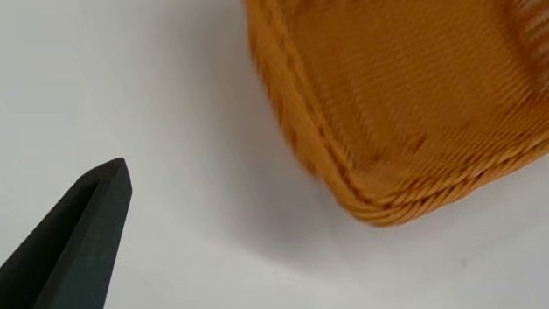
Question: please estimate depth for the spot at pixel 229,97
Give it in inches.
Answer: Roughly 13.9 in from the viewpoint.

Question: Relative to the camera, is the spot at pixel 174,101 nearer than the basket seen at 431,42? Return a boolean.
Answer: true

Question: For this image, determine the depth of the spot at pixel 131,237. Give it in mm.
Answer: 313 mm, roughly.

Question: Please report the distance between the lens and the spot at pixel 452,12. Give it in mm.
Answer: Close to 435 mm.

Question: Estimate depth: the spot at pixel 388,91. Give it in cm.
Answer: The camera is 39.7 cm from the spot at pixel 388,91.

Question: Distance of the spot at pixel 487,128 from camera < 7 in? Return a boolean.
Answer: false

